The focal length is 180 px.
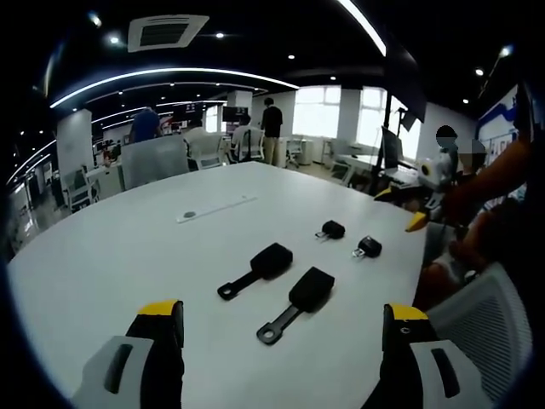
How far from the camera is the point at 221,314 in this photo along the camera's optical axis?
0.244m

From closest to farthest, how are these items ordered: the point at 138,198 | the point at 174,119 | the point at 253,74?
the point at 138,198, the point at 174,119, the point at 253,74

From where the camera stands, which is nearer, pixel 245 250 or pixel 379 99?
pixel 245 250

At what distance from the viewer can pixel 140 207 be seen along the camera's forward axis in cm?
55.0

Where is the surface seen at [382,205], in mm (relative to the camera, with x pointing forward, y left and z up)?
(671, -427, 53)

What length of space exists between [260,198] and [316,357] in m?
0.542

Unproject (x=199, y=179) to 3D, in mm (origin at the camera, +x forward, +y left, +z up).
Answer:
(849, 419, 202)

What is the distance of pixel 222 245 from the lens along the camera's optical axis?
39.9cm

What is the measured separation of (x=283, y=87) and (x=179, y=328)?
6.069 metres

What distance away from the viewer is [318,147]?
436.4cm

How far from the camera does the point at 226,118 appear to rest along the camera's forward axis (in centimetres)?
321.5

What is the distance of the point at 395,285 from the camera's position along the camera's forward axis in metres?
0.302

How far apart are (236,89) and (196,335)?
6413 mm

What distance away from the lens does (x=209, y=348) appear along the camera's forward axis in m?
0.189

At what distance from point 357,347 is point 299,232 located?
0.318 metres

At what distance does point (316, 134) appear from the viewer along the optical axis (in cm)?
437.5

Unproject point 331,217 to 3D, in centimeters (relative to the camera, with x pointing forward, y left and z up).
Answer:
(55.2, -15.9, 0.2)

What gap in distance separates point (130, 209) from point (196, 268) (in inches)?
19.50

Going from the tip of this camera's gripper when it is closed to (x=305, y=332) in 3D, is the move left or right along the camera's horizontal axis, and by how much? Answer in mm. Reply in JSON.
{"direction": "right", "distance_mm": 32}

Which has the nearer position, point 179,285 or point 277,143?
point 179,285

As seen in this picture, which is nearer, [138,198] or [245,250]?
[245,250]

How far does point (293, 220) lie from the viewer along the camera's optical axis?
0.523 meters

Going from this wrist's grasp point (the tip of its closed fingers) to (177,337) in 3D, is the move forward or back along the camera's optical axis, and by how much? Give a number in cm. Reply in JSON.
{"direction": "back", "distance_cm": 5.0}

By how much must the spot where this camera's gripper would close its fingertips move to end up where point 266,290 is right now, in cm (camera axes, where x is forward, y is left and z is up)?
(18.0, 2.8, -6.7)

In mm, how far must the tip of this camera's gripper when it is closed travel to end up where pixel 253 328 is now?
160

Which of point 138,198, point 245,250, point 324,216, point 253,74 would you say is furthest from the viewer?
point 253,74

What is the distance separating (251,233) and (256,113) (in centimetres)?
624.2
